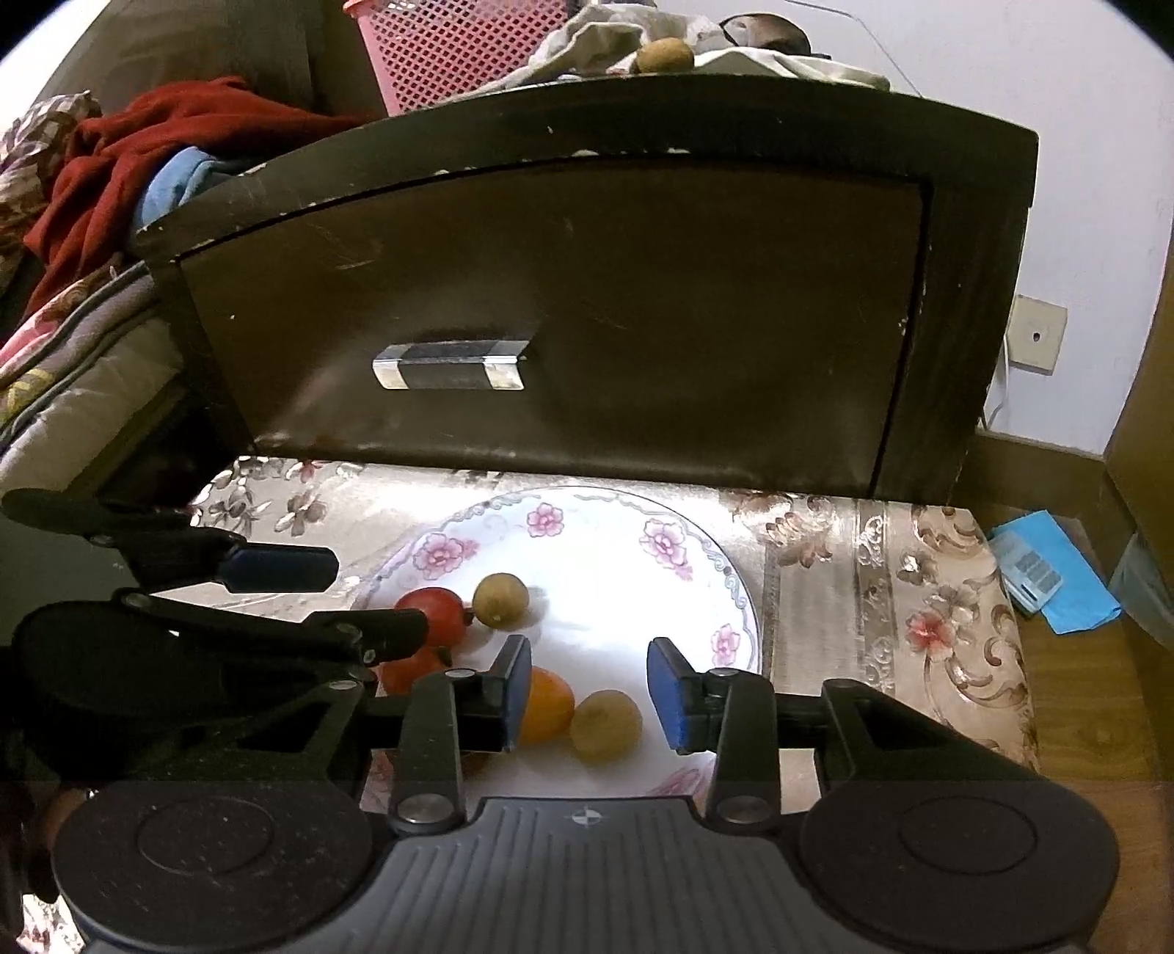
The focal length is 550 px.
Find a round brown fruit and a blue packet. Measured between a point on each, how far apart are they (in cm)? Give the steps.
Round brown fruit: pixel (501, 599), depth ≈ 23.6 cm
Blue packet: pixel (1049, 579), depth ≈ 50.9 cm
Gap across the image ≈ 63.2 cm
Depth gap = 50.9 − 23.6 = 27.3 cm
Distance = √(gap across the image² + depth gap²) = √(63.2² + 27.3²) = 68.8 cm
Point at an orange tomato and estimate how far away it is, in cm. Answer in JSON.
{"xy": [547, 704], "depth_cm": 19.1}
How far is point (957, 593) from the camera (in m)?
0.221
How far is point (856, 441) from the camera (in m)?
0.244
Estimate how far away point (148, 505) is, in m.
0.341
